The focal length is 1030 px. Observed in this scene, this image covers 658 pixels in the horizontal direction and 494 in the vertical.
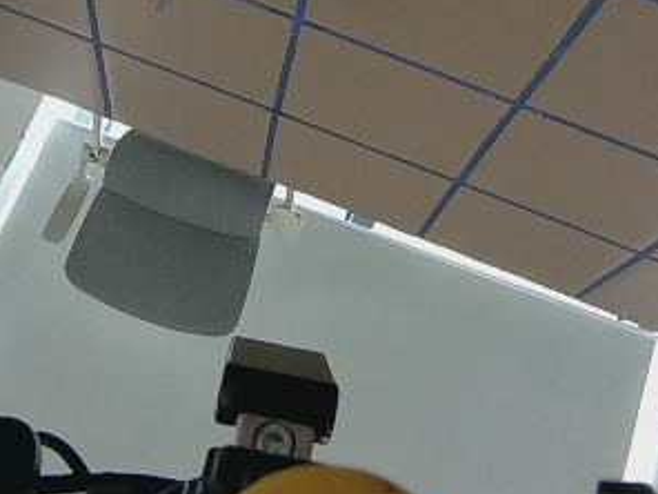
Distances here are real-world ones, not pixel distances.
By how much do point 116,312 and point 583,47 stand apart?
176.4 centimetres

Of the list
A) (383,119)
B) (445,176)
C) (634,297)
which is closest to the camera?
(383,119)

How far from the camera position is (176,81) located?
1.28m

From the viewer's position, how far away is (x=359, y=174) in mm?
1358

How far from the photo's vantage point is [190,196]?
7.832 ft

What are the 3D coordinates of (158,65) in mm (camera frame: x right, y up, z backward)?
(-210, 223, -1256)

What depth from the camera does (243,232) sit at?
2.43 meters

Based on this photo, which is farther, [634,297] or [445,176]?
[634,297]

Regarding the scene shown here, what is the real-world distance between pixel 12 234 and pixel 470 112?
5.534ft

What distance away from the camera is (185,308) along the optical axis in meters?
2.39

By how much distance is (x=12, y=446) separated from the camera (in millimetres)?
332

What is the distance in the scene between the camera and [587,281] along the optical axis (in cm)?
143.5

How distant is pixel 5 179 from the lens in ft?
8.29

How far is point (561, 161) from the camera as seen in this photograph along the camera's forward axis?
1135 mm

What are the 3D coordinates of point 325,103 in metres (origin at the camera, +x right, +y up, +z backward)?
(-0.004, 0.167, -1.193)

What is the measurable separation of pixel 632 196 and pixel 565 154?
0.335 ft

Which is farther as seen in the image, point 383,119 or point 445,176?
point 445,176

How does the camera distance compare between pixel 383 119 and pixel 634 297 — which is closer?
pixel 383 119

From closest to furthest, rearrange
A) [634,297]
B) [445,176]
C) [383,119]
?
[383,119], [445,176], [634,297]

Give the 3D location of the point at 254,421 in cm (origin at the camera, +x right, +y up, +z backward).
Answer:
(-1.8, -4.3, -25.7)

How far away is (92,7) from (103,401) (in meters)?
1.47

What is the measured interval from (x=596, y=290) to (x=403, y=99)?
48.9cm

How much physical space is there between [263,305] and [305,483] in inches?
91.68
